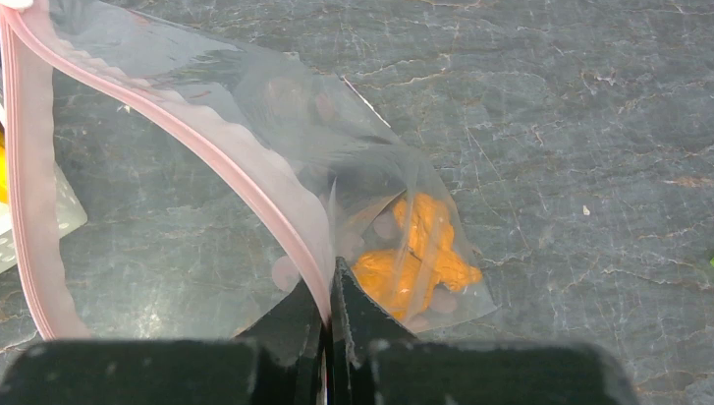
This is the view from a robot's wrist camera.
I need to know which is nearer the camera, the point at x=349, y=12 or the point at x=85, y=144. the point at x=85, y=144
Estimate, in the real 3D scene, the distance from the point at x=645, y=226 to the bag at pixel x=243, y=97. 39.6 cm
Tell which is farther away: the point at x=451, y=49 or the point at x=138, y=202. the point at x=451, y=49
Report the depth value at the bag at pixel x=243, y=97. 38.9 cm
Not the pixel distance, the real one: how far is the point at x=138, y=202 from the point at x=85, y=144? 7.3 cm
Estimate depth: the point at x=507, y=56. 44.8 cm
